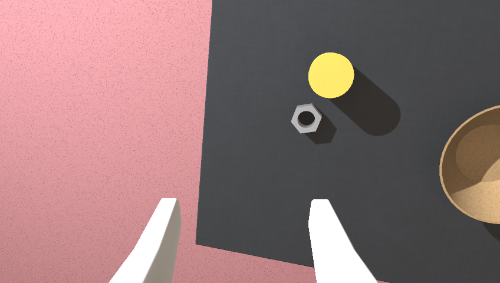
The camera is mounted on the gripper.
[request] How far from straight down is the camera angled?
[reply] 18 degrees.
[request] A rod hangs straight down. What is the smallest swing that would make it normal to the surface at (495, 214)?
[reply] 60 degrees.
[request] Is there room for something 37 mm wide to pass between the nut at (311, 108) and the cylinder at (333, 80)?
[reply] No.
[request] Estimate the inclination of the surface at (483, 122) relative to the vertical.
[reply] 35 degrees.
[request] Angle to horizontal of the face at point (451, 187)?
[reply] 59 degrees.
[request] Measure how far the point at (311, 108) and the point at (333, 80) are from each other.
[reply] 54 mm.
